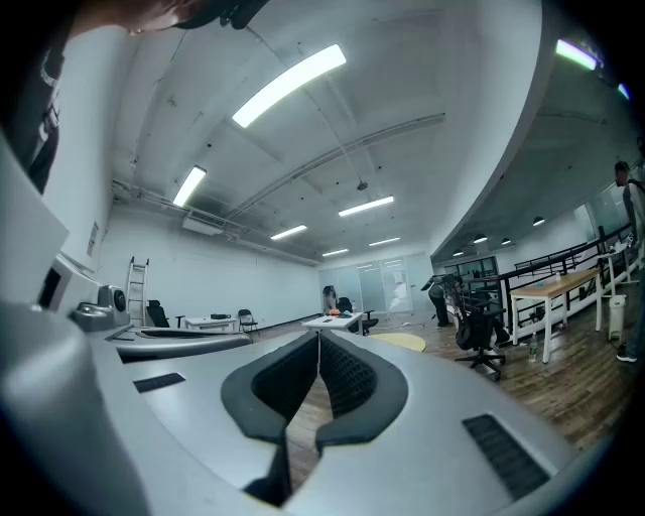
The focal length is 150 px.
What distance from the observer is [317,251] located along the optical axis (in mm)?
7321

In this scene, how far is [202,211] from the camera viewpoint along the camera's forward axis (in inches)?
115.49

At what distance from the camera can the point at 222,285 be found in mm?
3951

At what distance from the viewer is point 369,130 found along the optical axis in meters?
1.995

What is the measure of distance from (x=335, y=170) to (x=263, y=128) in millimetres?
1735

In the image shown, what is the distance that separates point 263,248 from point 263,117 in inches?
152.55

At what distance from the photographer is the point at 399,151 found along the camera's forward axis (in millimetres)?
2542

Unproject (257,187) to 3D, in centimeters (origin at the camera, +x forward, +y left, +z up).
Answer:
(307.4, 139.4, 148.2)

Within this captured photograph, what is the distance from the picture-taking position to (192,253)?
11.239 feet

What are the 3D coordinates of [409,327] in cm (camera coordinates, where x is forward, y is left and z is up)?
(348.7, -235.0, -190.5)

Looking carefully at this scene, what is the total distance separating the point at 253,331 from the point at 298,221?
400.8 centimetres

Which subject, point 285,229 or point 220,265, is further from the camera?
point 285,229

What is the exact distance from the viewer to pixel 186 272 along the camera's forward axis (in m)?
3.193

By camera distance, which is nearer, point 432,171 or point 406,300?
point 432,171

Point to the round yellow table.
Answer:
(401, 343)

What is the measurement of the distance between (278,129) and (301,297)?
608.1 cm

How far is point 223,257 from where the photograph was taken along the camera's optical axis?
416.8 centimetres

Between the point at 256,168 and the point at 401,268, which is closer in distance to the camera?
the point at 256,168
